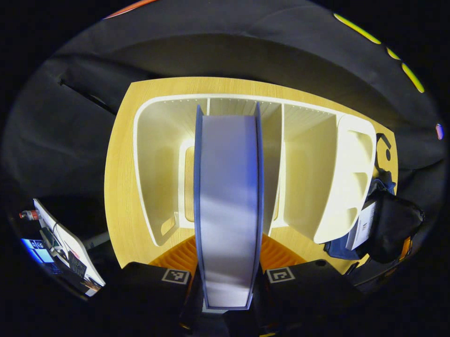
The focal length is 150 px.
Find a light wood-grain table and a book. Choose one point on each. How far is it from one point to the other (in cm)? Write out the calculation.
Light wood-grain table: pixel (122, 187), depth ≈ 28.1 cm
Book: pixel (228, 206), depth ≈ 9.3 cm
Gap across the image ≈ 25.1 cm
Depth gap = 28.1 - 9.3 = 18.8 cm
Straight-line distance = √(gap across the image² + depth gap²) = √(25.1² + 18.8²) = 31.4 cm
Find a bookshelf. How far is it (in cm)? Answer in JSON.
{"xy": [305, 187], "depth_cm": 22.3}
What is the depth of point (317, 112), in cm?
14.0
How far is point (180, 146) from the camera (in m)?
0.28
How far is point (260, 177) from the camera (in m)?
0.09
